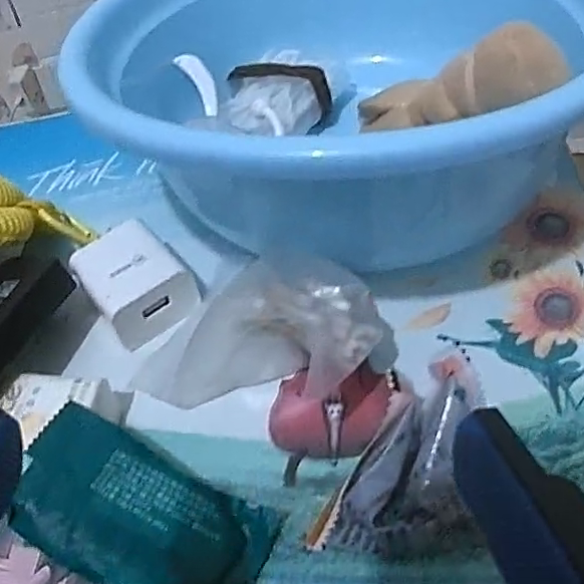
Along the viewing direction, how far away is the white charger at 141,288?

about 23.9 cm

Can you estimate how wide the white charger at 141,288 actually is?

about 3.8 cm

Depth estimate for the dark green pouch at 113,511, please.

about 17.7 cm

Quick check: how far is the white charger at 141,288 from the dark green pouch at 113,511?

about 9.1 cm

